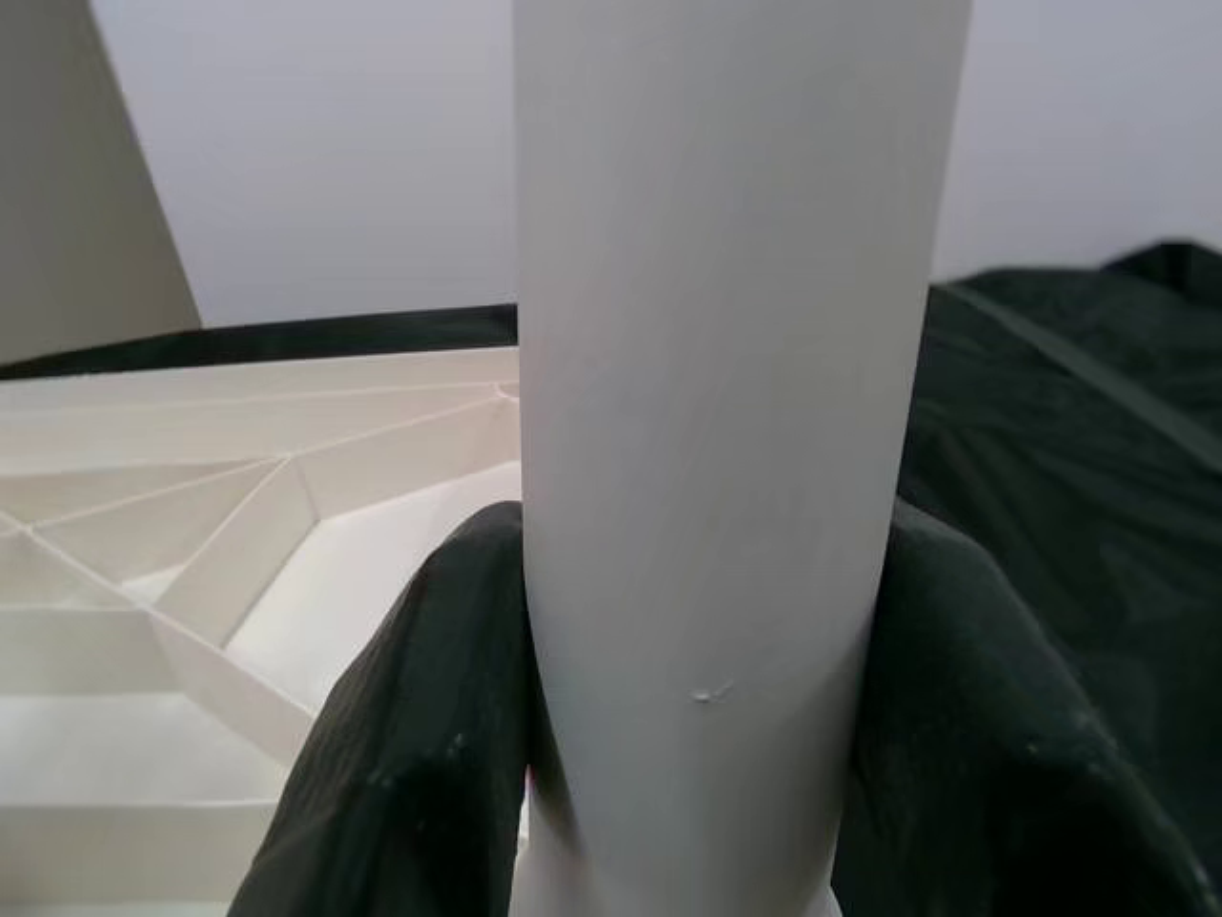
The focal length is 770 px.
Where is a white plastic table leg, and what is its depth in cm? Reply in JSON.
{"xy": [732, 161], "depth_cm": 5.4}
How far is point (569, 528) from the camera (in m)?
0.06
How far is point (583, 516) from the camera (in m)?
0.06
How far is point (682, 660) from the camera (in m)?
0.06
